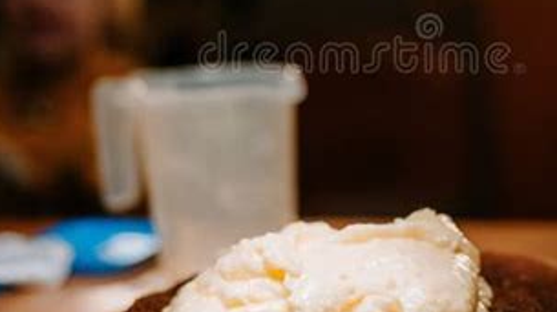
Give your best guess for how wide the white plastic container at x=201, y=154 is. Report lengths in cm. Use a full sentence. The span of the white plastic container at x=201, y=154 from edge to edge is 12.4 cm.
